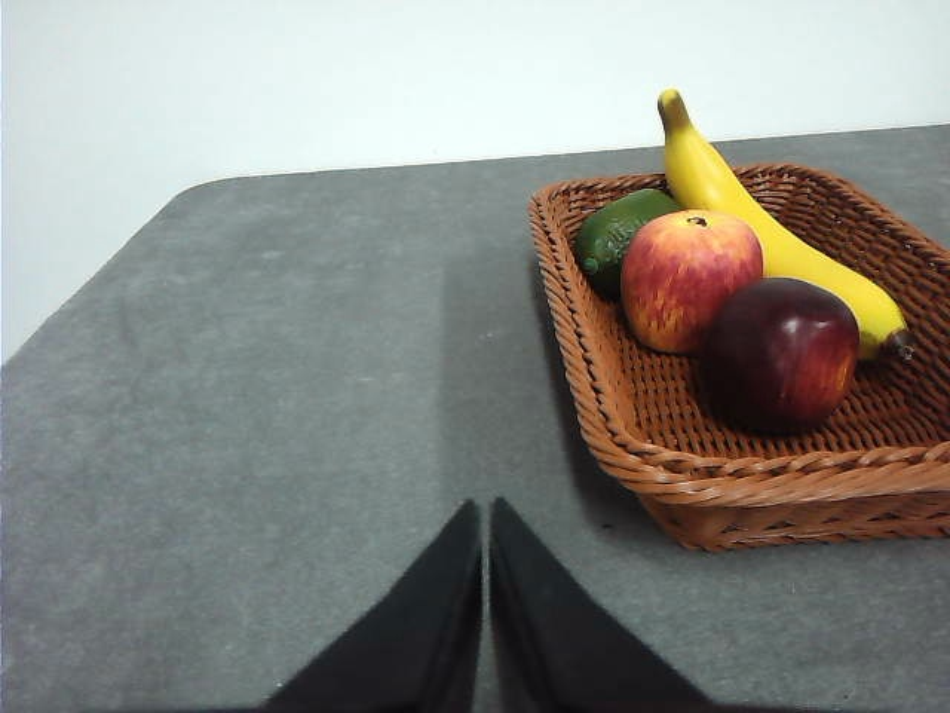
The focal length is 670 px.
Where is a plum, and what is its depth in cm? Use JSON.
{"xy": [783, 352], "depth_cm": 26.7}
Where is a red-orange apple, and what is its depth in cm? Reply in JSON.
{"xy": [690, 277], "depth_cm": 31.8}
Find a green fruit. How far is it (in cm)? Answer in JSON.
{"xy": [616, 232], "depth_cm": 38.4}
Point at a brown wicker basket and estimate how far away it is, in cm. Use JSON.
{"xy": [594, 403], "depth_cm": 24.3}
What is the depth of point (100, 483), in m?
0.311
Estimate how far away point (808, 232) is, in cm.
42.4
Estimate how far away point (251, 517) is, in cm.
28.8
